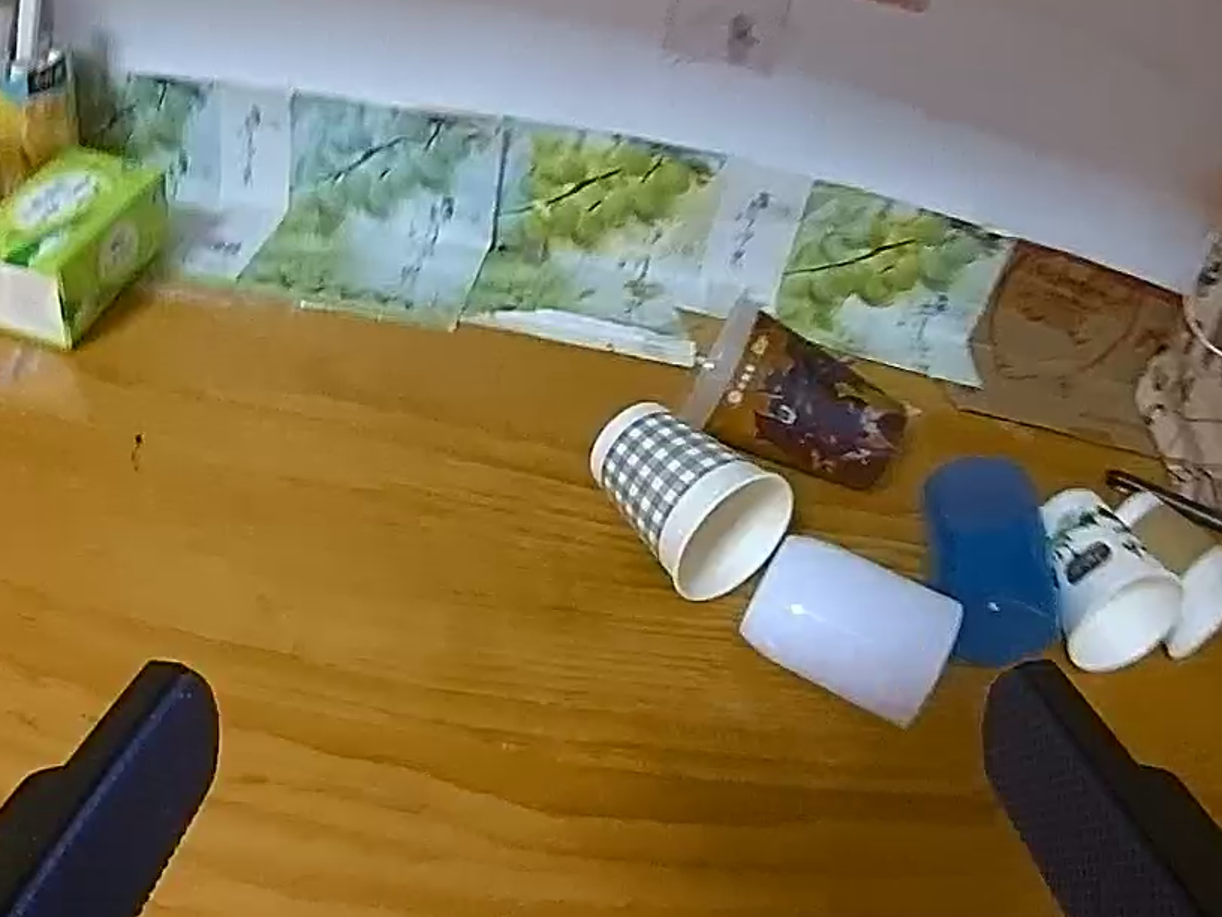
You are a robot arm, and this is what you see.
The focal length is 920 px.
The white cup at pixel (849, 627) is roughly 0.059 m across.
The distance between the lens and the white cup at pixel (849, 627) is 0.377 m.
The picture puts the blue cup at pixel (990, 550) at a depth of 0.424 m.
